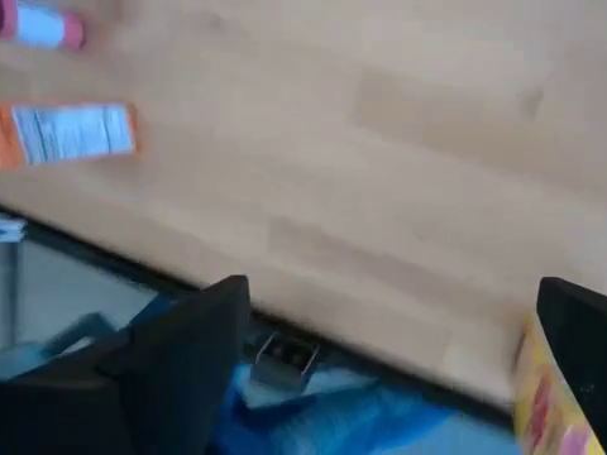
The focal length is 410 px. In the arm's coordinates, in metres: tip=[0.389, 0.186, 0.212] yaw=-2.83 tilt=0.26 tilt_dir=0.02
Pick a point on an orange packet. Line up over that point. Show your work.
Orange packet: pixel (25, 133)
Going straight down, the gripper lands at: (446, 171)
Offset right in the picture ~ -0.268 m
Offset up in the picture ~ 0.032 m
Picture right, in the arm's axes = (cos(yaw), sin(yaw)) = (cos(-2.83), sin(-2.83)) = (-0.952, -0.307)
Picture up, in the arm's axes = (-sin(yaw), cos(yaw)) = (0.307, -0.952)
Move = offset right * picture right + offset up * picture up = -0.268 * (-0.952, -0.307) + 0.032 * (0.307, -0.952) = (0.265, 0.052) m
New position = tip + move = (0.389, 0.186) + (0.265, 0.052) = (0.654, 0.238) m
Length of the move = sqrt(0.265**2 + 0.052**2) = 0.270 m
Lined up before moving (within 0.02 m)? 0.270 >= 0.02, so no
